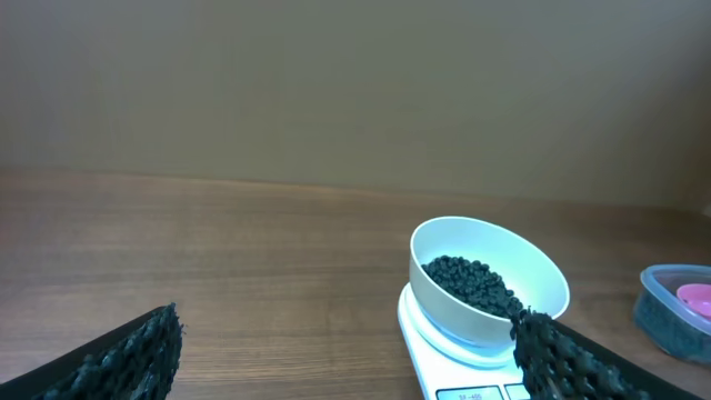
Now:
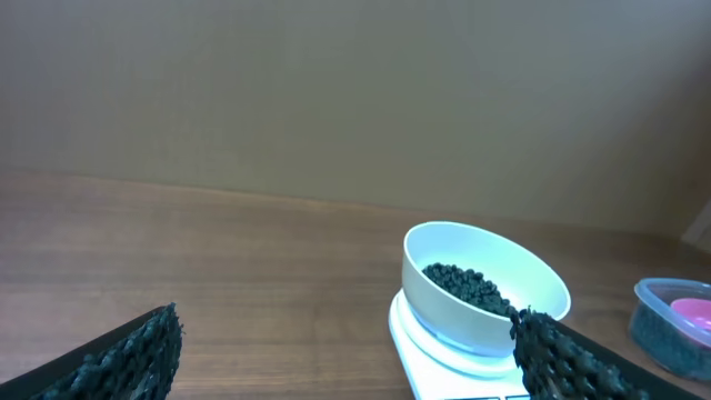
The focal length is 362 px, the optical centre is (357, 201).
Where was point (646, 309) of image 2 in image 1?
[650, 296]
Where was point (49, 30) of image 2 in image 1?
[64, 34]
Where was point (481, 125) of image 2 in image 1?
[493, 107]
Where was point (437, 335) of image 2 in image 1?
[441, 329]
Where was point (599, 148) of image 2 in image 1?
[616, 125]
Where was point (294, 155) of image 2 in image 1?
[306, 143]
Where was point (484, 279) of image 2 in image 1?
[490, 271]
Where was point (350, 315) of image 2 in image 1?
[362, 305]
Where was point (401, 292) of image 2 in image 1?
[409, 287]
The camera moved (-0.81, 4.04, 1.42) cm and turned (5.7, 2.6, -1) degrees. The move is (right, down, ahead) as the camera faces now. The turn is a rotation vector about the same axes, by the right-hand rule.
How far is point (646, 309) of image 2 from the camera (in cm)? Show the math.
Same point in image 1: (650, 296)
Lens distortion: small
Without the rotation = (650, 296) rotated by (-5.7, -2.6, 1) degrees = (630, 337)
Shift in y = 337 - 309 = 28 px
Pixels from centre = 337 - 201 = 136 px
Depth = (focal length * move down - pixels from centre * move ahead) / shift = (362 * 4.04 - 136 * 1.42) / 28 = (1462.48 - 193.12) / 28 = 1269.36 / 28 = 45.3 cm
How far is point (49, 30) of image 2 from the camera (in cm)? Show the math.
Same point in image 1: (64, 34)
Lens distortion: small
Without the rotation = (64, 34) rotated by (-5.7, -2.6, 1) degrees = (51, 65)
Shift in y = 65 - 30 = 35 px
Pixels from centre = 65 - 201 = -136 px
Depth = (focal length * move down - pixels from centre * move ahead) / shift = (362 * 4.04 - (-136) * 1.42) / 35 = (1462.48 - (-193.12)) / 35 = 1655.6 / 35 = 47.3 cm
